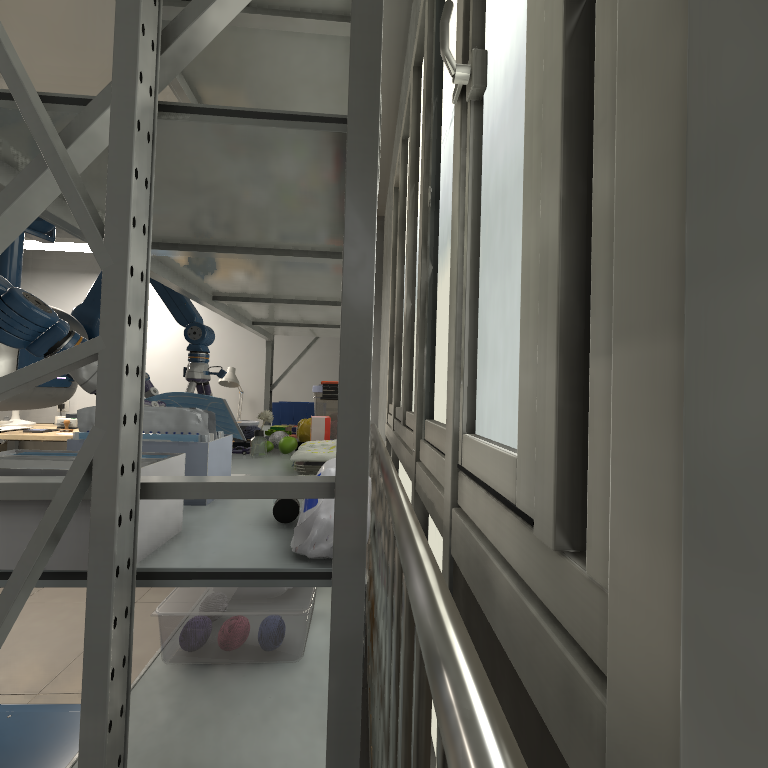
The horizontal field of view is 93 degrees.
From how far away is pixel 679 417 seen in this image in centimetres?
14.9

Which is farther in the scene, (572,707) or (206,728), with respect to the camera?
(206,728)

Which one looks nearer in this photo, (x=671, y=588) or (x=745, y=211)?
(x=745, y=211)

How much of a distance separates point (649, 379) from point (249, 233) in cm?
66.0

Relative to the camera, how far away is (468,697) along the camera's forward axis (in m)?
0.203

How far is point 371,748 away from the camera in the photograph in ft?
3.469

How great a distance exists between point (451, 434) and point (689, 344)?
1.379 feet

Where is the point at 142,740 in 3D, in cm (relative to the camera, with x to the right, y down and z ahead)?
(-45.2, 66.7, 68.1)

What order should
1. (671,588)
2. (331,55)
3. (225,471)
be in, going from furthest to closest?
(331,55), (225,471), (671,588)

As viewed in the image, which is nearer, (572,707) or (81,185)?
(572,707)

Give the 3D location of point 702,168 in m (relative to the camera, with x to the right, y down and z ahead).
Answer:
(0.099, -0.067, 0.114)

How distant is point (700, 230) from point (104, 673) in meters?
0.445

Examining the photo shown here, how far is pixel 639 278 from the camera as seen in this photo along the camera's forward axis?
0.567 ft

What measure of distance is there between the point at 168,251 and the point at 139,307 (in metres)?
0.494

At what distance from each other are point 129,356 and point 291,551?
0.264m

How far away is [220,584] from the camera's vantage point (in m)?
0.371

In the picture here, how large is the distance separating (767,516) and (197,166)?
0.580 meters

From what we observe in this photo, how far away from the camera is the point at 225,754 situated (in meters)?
0.660

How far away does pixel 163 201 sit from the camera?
54.6 cm

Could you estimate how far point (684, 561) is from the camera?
0.379 ft

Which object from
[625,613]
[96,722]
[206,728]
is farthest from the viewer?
[206,728]

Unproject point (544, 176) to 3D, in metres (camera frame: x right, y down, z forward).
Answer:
(0.125, -0.162, 0.284)

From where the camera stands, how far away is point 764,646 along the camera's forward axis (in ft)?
0.302
